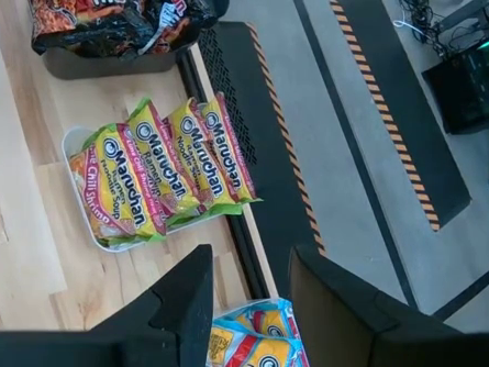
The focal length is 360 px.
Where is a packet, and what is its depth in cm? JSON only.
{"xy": [120, 204], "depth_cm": 36.3}
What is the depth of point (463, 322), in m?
1.899
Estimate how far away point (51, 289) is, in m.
0.400
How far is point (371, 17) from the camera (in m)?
2.119
